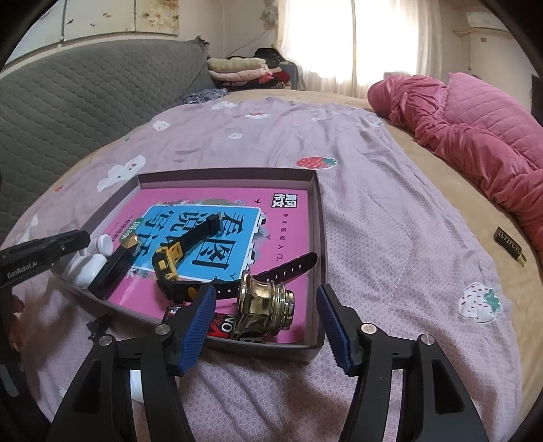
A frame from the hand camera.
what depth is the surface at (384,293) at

169mm

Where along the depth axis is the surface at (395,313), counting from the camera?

152mm

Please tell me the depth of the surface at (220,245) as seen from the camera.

213mm

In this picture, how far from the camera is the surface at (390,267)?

188mm

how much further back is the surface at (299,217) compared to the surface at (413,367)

188mm

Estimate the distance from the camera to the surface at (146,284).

176mm

